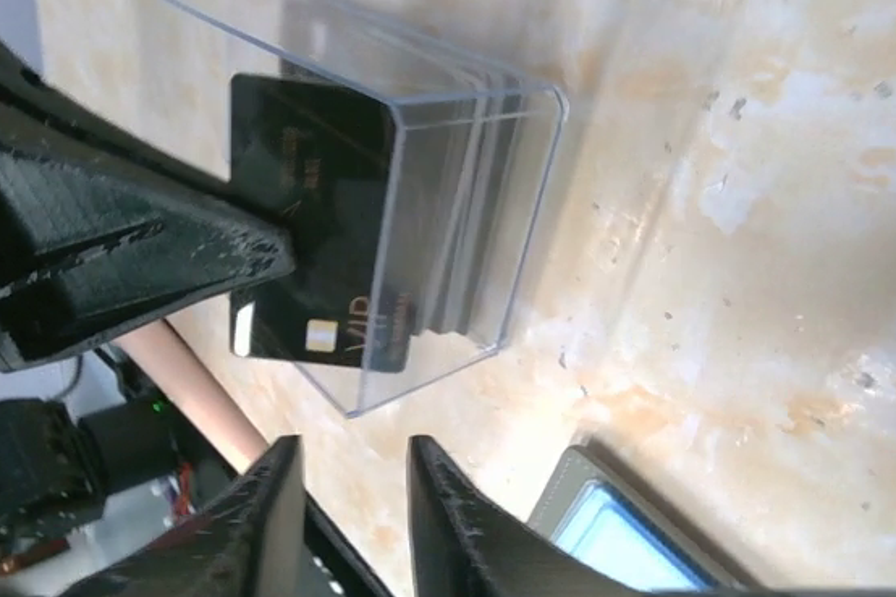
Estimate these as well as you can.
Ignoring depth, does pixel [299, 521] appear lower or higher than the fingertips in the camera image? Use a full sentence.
Pixel [299, 521] is lower in the camera image.
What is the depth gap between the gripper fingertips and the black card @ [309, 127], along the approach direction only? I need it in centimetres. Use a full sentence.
Only counting the approach direction, the black card @ [309, 127] is forward of the fingertip plane by 7.7 centimetres.
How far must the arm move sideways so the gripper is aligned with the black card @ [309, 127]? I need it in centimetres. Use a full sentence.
Centering the tool tip on the black card @ [309, 127] calls for a sideways translation of 1.2 centimetres to the left.
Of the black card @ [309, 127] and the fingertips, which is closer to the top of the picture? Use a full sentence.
The black card @ [309, 127] is nearer the top of the picture than the fingertips.
